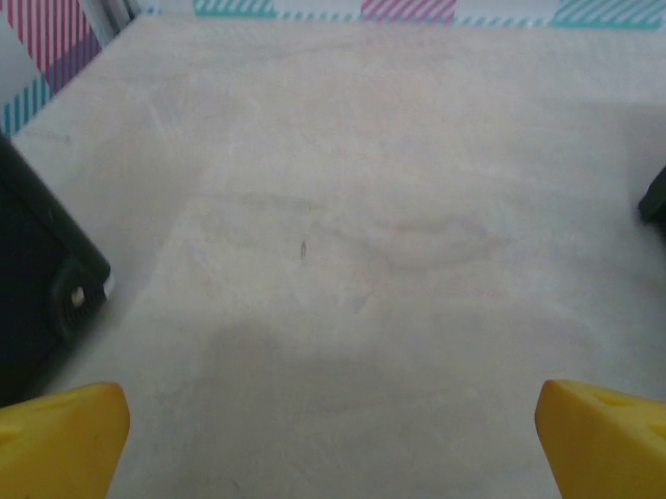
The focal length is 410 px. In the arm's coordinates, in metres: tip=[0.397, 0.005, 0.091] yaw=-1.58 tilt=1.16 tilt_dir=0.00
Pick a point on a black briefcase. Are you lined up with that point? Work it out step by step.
Black briefcase: at (35, 301)
Spot straight below the gripper: (334, 474)
Error right in the image ≈ -0.112 m
Error up in the image ≈ 0.052 m
Image right, in the arm's axes = (cos(yaw), sin(yaw)) = (cos(-1.58), sin(-1.58)) = (-0.009, -1.000)
Image up, in the arm's axes = (-sin(yaw), cos(yaw)) = (1.000, -0.009)
Move = error right * image right + error up * image up = -0.112 * (-0.009, -1.000) + 0.052 * (1.000, -0.009) = (0.053, 0.112) m
New position = tip + move = (0.397, 0.005) + (0.053, 0.112) = (0.450, 0.117) m
Length of the move = sqrt(0.053^2 + 0.112^2) = 0.124 m
Lined up (within 0.02 m)? 0.124 >= 0.02, so no
